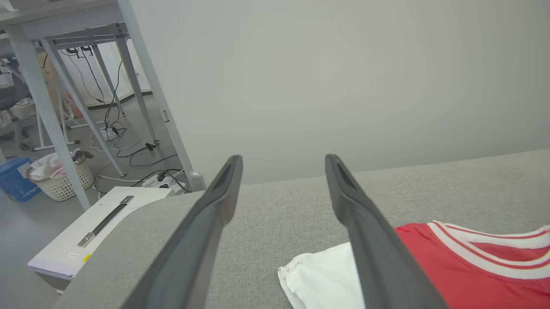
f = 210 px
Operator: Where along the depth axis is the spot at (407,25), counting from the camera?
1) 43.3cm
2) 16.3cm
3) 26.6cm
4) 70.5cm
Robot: 1) 43.3cm
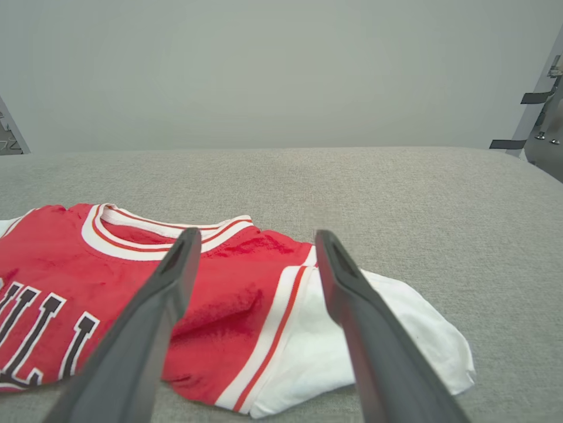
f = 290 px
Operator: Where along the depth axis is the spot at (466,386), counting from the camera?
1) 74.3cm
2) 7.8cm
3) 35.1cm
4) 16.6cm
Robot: 4) 16.6cm
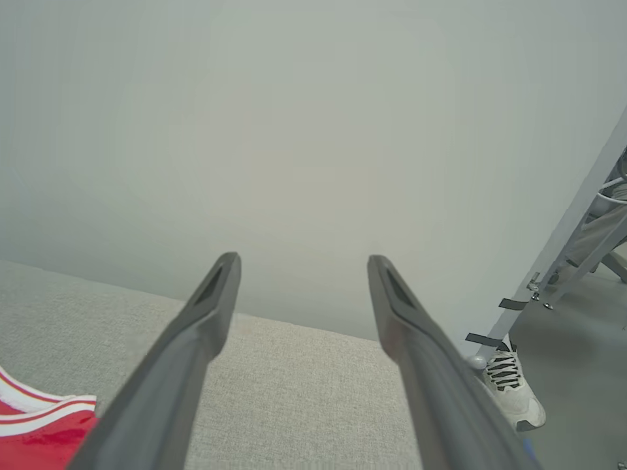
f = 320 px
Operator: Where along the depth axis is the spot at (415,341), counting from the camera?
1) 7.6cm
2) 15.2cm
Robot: 1) 7.6cm
